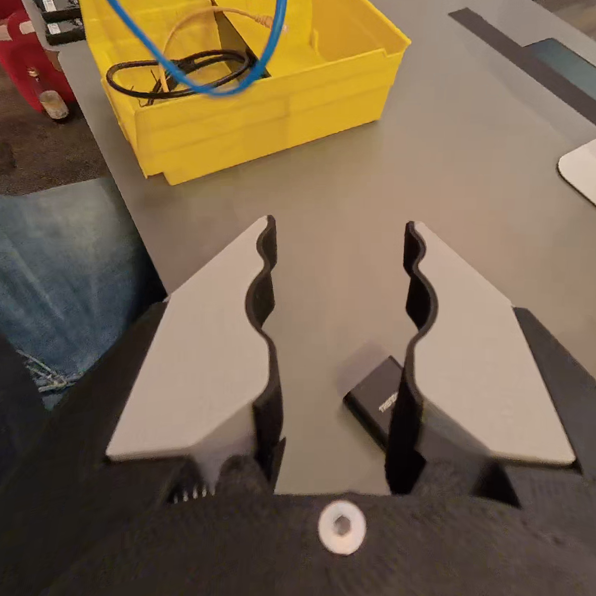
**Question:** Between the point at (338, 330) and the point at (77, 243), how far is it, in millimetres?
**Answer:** 273 millimetres

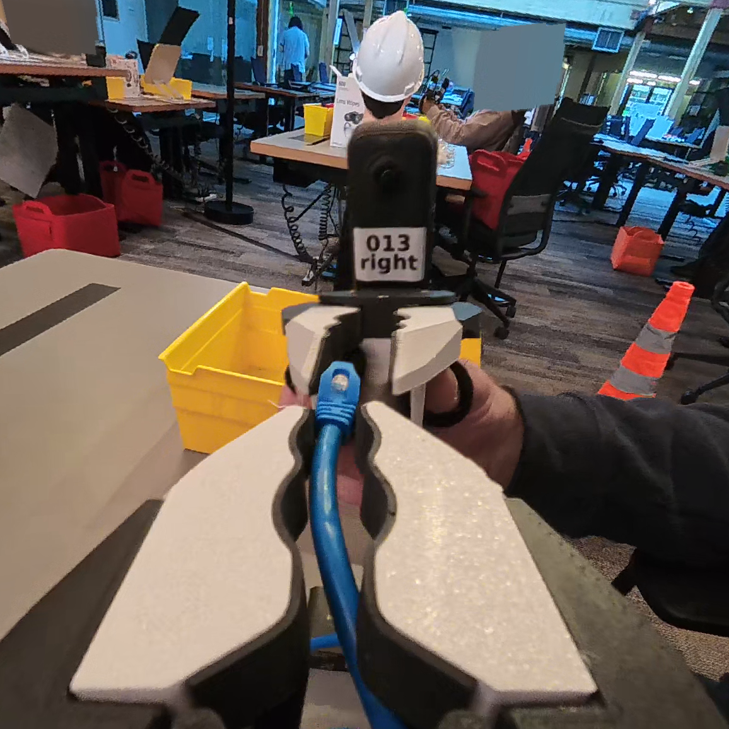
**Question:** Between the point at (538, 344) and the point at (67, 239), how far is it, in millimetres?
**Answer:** 2469 millimetres

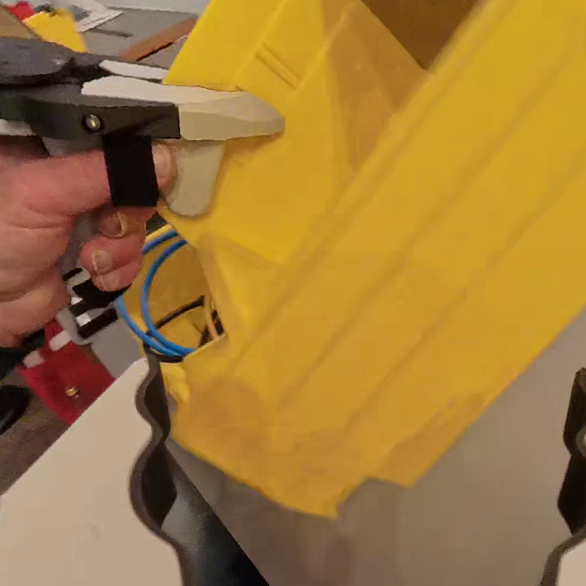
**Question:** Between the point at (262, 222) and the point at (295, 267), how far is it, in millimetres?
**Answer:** 205 millimetres

